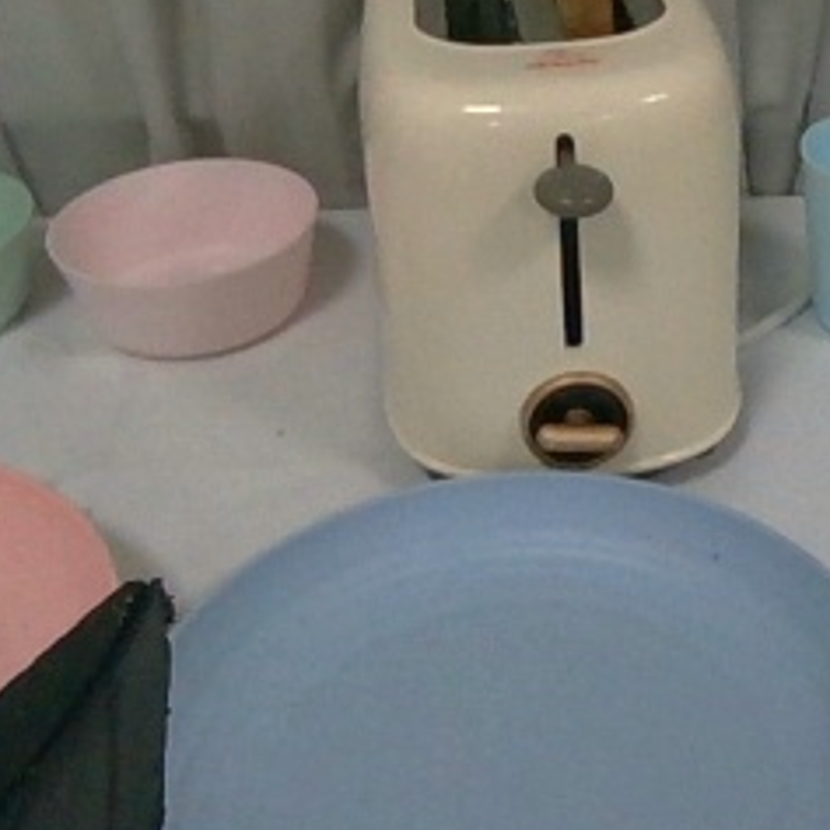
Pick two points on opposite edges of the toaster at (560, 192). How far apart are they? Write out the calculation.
Actual span ~ 12.5 cm
Endpoints: (370, 196), (738, 189)
Span in pixels = sqrt((738 - 370)**2 + (196 - 189)**2) = 368 px
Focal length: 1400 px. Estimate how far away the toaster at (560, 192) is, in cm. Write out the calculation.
Depth = focal length * actual span / span in pixels = 1400 * 12.5 / 368 = 47.6 cm
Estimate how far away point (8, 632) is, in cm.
45.7
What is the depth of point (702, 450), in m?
0.517
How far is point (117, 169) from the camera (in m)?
0.710
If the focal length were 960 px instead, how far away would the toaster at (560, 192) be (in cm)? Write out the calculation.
Depth = focal length * actual span / span in pixels = 960 * 12.5 / 368 = 32.6 cm
